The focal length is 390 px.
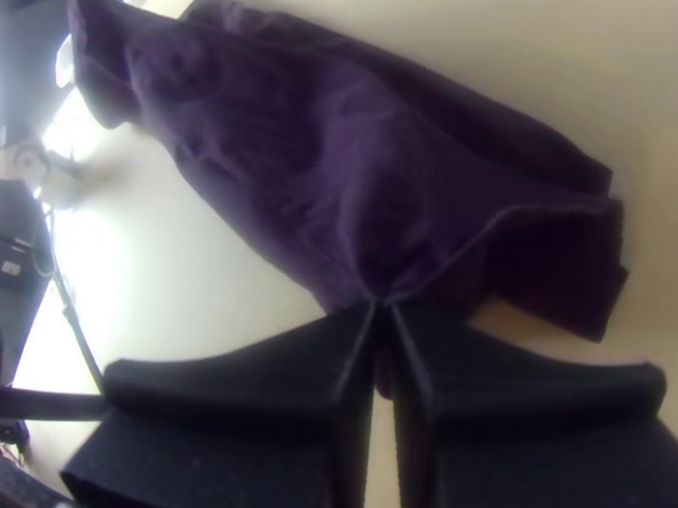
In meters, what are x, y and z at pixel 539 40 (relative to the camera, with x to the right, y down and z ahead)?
(0.172, -0.184, 0.272)

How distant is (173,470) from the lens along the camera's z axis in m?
0.039

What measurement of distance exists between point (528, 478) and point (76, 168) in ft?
2.093

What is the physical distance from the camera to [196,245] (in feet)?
1.174

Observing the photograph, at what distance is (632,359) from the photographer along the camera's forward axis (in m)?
0.199

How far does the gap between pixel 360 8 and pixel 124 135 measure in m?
0.351

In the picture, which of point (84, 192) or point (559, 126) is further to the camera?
point (84, 192)

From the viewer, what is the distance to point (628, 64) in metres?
0.235

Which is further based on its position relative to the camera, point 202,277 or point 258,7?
point 258,7

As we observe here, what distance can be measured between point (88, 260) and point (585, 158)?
532mm

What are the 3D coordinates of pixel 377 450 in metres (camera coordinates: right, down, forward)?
(0.023, 0.139, 0.252)

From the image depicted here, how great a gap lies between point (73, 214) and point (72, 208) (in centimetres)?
1.2

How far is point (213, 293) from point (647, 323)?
0.341 metres

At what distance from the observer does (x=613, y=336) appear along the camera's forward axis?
20.6 centimetres

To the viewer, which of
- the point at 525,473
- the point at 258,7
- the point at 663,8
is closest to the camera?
the point at 525,473

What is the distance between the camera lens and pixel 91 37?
0.242 m

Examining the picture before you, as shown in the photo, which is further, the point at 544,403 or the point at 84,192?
the point at 84,192

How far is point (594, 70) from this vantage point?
0.247 meters

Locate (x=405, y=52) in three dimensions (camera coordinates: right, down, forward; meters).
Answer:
(0.058, -0.183, 0.321)

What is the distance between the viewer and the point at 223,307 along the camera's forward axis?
32.9 centimetres

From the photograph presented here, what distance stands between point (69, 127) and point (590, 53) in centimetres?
77.9

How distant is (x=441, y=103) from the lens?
0.274m

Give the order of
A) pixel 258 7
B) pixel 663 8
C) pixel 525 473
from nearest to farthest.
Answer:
pixel 525 473, pixel 663 8, pixel 258 7
